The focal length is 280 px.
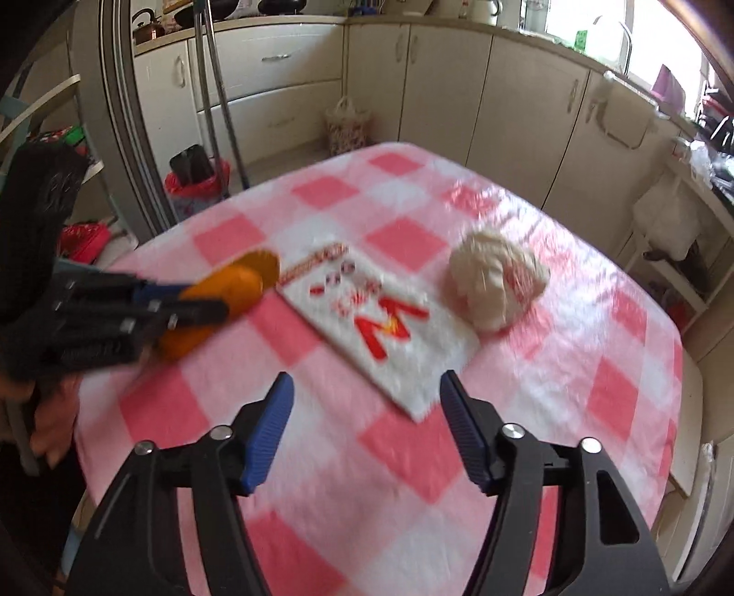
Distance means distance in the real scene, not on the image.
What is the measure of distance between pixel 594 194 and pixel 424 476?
3.441 ft

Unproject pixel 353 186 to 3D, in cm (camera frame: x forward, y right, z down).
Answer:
(28.1, -1.5, -12.8)

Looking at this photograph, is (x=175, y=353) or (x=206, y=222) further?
(x=206, y=222)

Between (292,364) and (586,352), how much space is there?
21.3 centimetres

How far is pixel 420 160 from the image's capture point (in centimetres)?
33.5

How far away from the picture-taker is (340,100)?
1.046 metres

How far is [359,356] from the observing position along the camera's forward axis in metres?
0.162

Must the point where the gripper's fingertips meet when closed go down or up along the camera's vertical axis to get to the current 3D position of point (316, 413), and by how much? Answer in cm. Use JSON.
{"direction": "down", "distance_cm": 1.9}

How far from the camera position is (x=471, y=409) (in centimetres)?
8.7

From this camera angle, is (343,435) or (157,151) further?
(157,151)

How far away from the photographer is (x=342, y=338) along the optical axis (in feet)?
0.554

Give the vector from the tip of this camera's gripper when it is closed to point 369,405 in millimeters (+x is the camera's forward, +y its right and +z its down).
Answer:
(15, 0, 16)

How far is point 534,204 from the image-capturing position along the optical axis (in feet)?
2.944

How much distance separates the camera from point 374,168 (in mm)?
309

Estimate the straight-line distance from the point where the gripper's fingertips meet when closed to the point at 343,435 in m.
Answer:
0.032

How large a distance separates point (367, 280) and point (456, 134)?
108.1 centimetres

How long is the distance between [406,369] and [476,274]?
0.076 meters

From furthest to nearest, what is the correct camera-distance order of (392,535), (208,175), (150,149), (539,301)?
1. (208,175)
2. (150,149)
3. (539,301)
4. (392,535)

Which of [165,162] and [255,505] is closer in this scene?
[255,505]

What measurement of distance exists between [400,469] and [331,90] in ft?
4.940

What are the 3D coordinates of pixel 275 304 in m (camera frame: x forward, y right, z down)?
(0.182, -0.062, -0.002)

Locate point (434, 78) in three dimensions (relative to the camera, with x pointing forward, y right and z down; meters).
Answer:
(0.832, 0.269, -0.916)

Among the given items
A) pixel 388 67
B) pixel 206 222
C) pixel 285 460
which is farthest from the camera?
pixel 388 67

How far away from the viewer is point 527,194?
895 mm

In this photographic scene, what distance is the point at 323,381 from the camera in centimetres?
15.2

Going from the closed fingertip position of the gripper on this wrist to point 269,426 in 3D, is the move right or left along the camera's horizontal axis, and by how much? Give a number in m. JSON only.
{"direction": "left", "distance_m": 0.034}

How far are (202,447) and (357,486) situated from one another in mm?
83
